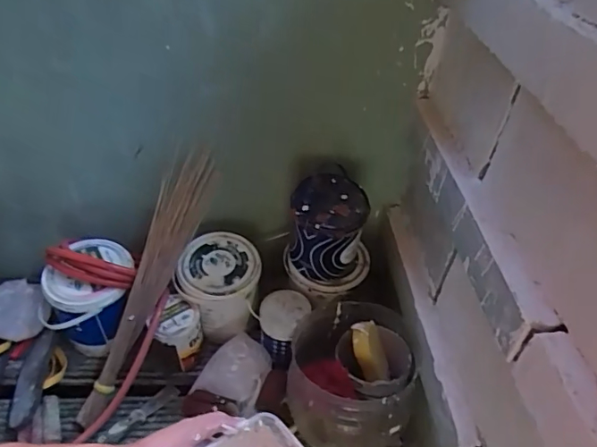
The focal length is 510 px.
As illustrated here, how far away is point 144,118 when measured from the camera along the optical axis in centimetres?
96.5

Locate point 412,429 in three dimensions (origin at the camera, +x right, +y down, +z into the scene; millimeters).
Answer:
(226, 409, 1007)

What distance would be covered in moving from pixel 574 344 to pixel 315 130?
770 millimetres

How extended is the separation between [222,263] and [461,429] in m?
0.55

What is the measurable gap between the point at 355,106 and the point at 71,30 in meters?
0.57

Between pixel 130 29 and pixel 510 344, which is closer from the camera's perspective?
pixel 510 344

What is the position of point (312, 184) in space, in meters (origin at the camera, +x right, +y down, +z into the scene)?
(0.027, -0.077, 1.005)

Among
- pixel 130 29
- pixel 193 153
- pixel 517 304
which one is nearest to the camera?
pixel 517 304

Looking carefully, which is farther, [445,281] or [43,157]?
[43,157]

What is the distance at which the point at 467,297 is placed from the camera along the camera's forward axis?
2.854 feet

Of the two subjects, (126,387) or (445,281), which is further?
(126,387)

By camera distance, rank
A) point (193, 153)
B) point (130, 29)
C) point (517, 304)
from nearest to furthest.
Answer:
point (517, 304) < point (130, 29) < point (193, 153)

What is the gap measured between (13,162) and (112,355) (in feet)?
1.47

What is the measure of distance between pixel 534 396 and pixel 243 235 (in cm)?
71.7

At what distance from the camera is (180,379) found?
1082 millimetres

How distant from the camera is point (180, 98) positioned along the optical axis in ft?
3.09

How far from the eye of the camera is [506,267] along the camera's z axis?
25.45 inches

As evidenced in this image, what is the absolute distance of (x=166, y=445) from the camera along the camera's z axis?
1.410ft

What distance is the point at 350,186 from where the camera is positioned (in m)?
0.99

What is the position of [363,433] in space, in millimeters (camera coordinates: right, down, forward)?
(112, 363, 879)

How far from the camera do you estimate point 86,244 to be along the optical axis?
106.4 cm

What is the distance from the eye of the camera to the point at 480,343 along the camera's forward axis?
811 mm

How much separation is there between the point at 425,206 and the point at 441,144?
0.15 metres
